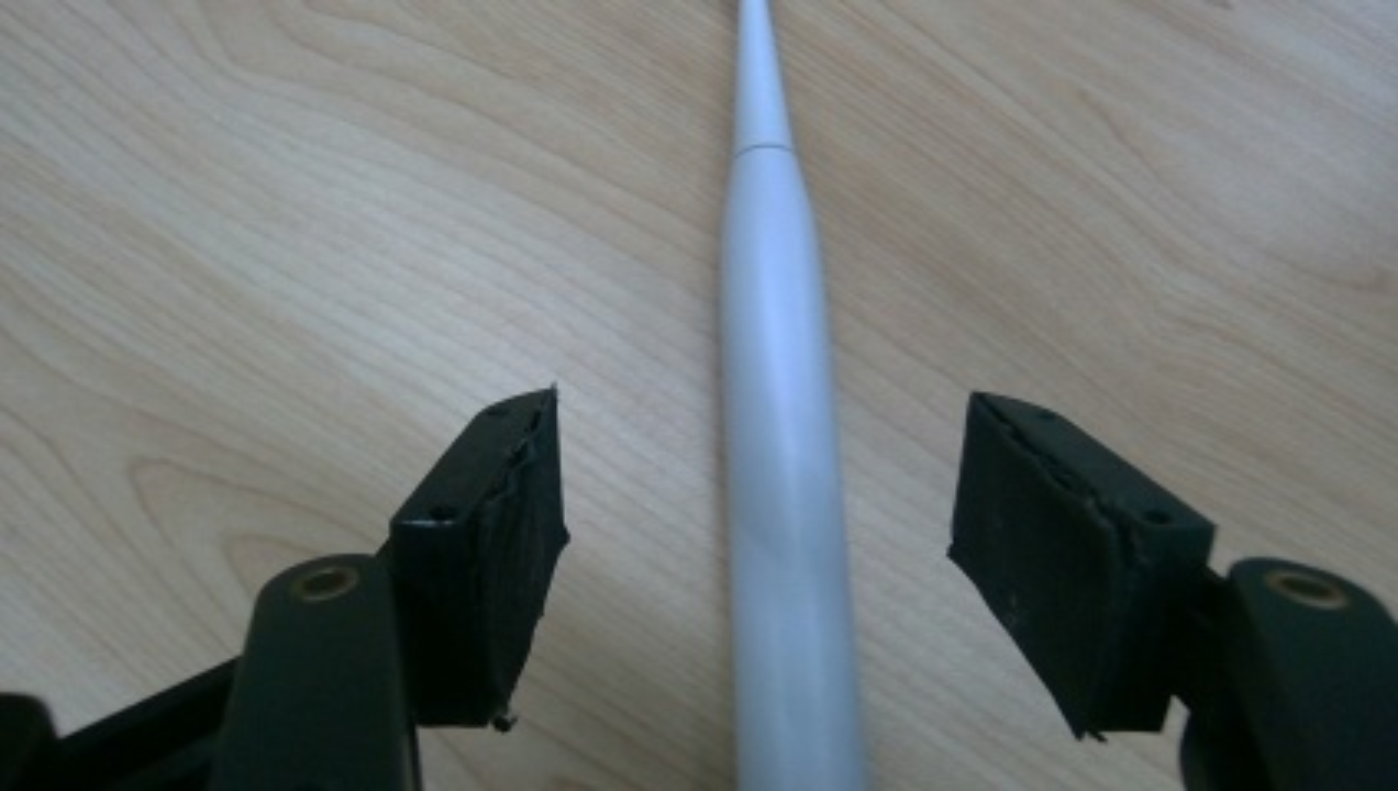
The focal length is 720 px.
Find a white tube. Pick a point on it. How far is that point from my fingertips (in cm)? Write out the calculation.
Where the fingertips would meet: pixel (754, 436), depth ~ 11.2 cm
White tube: pixel (792, 617), depth ~ 14.2 cm
Forward = object depth - fingertip depth = 14.2 - 11.2 = 3.0 cm
Right of the fingertips ~ 1.0 cm
Down from the fingertips ~ 3.8 cm
Straight-line distance = sqrt(forward**2 + right**2 + down**2) = sqrt(3.0**2 + 1.0**2 + 3.8**2) = 4.9 cm
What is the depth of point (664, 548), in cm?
16.2
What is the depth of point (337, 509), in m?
0.159
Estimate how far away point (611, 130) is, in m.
0.189
